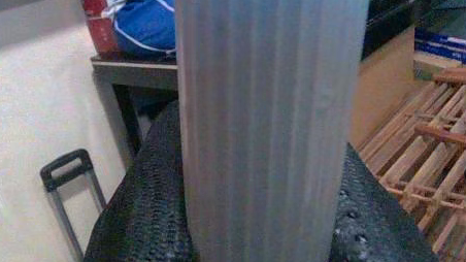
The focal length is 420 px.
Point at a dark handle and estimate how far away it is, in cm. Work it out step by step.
Pixel: (52, 183)
Edges: (42, 181), (89, 155)
Size in the image = sqrt((89 - 42)^2 + (181 - 155)^2) = 54 px
Physical size ≈ 14.5 cm
Distance from the camera = focal length * physical size / size in the image = 420 * 14.5 / 54 = 112.8 cm
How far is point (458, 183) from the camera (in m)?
0.73
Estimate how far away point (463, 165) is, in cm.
72.7
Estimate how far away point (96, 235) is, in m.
0.06
